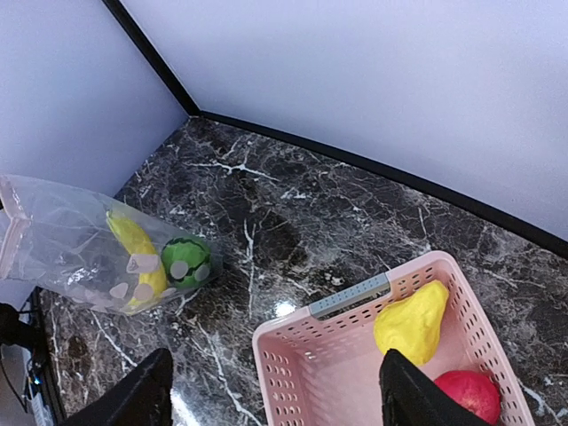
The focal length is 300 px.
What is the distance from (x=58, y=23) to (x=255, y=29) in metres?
0.552

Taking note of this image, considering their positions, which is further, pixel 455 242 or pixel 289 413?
pixel 455 242

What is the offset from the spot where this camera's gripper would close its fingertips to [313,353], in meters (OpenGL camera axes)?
(0.044, -0.112, -0.235)

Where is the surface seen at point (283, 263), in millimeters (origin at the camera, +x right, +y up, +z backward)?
(11, -69, -421)

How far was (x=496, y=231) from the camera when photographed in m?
0.311

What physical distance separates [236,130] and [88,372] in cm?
60.1

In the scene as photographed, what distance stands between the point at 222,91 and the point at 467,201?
22.15 inches

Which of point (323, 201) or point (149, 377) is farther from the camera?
point (323, 201)

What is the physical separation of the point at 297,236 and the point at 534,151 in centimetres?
33.0

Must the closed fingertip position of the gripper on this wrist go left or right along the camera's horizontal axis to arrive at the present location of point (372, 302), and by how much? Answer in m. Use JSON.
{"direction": "right", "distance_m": 0.098}

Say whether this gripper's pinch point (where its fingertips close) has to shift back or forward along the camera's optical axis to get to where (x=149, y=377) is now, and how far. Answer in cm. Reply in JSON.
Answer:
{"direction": "back", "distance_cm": 1.9}

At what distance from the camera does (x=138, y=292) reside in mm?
344

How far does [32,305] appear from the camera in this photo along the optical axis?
66.6 cm

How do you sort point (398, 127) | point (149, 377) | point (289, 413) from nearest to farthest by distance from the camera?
point (149, 377) → point (289, 413) → point (398, 127)

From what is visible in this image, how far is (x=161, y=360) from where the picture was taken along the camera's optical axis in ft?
0.277

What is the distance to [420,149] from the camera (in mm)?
381

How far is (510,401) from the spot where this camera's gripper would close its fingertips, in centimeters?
23.6

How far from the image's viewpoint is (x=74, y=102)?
2.082 feet

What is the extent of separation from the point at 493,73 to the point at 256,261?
0.383 m

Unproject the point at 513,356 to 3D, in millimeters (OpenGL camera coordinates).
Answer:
(252, -151, -228)

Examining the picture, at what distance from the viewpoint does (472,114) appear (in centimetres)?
27.3

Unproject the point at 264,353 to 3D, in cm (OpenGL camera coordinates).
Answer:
(-1.1, -13.9, -28.1)

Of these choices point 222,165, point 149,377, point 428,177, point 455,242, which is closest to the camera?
point 149,377

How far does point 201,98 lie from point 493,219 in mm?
743

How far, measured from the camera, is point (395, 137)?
0.401 m

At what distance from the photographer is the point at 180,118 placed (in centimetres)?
86.8

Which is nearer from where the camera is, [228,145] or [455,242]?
[455,242]
